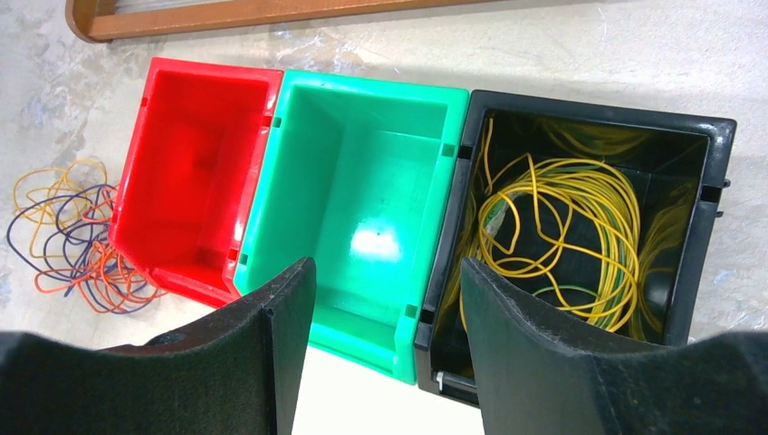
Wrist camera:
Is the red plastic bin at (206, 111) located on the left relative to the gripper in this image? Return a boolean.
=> true
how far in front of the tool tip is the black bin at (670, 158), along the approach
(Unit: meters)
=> 0.078 m
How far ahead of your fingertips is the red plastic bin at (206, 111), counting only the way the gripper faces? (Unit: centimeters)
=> 20.0 cm
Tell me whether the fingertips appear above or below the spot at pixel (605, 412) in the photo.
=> above
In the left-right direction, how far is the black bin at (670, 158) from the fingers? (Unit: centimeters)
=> 15.3 cm right
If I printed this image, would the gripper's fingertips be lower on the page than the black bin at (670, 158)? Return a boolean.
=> true
